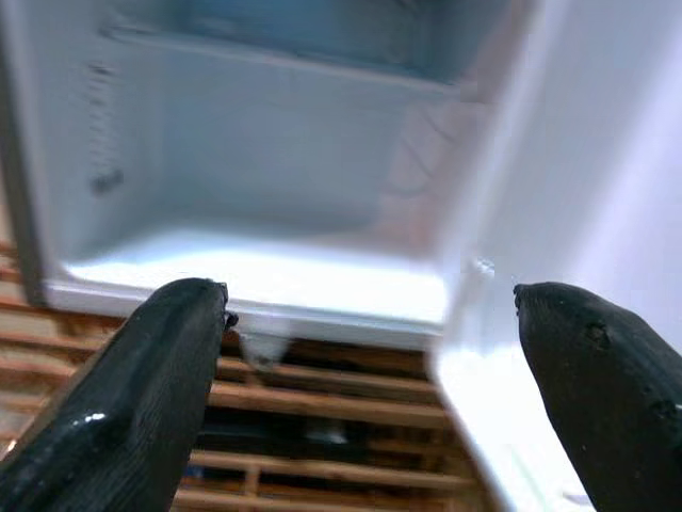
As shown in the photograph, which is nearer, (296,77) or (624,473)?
(624,473)

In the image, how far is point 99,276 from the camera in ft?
1.19

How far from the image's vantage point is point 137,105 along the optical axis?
0.43m

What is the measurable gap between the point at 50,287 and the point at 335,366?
254 mm

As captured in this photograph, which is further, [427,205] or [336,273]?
[427,205]

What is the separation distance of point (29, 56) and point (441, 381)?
0.34 meters

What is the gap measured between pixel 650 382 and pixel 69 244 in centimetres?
40.5

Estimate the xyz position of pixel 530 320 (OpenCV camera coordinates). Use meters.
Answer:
(0.042, 0.015, 0.095)

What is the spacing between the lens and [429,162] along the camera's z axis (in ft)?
1.67

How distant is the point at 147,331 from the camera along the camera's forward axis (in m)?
0.07

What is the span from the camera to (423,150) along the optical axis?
1.655 ft

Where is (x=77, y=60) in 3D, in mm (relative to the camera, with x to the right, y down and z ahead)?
(-199, -145, 328)

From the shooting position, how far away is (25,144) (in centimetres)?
31.0

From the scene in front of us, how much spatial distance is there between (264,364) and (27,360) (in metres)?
0.18

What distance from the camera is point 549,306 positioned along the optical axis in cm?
8.7

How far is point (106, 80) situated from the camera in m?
0.37

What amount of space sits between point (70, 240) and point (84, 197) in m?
0.04

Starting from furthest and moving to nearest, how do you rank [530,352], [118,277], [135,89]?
[135,89] > [118,277] > [530,352]

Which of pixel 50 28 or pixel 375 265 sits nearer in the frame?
pixel 50 28

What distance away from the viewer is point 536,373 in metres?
0.09

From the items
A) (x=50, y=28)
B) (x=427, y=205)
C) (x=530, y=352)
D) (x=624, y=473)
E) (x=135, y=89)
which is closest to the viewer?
(x=624, y=473)

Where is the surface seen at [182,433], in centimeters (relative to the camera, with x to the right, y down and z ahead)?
(-2.7, 3.1, 7.4)
